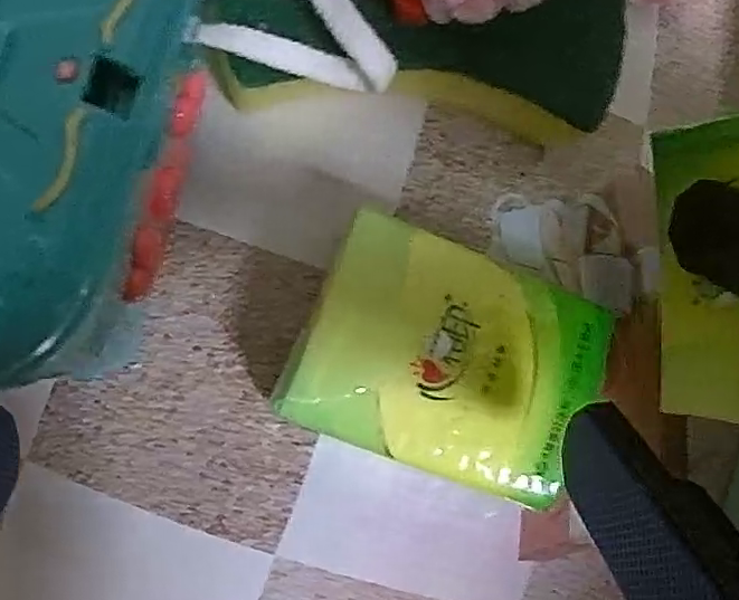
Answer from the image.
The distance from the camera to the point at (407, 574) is 15.5 cm.
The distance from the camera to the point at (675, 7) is 18.8 cm.
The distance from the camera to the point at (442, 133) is 17.0 cm.
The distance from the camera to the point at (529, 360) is 14.2 cm.
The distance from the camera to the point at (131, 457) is 14.9 cm.
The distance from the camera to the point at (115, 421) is 14.9 cm.
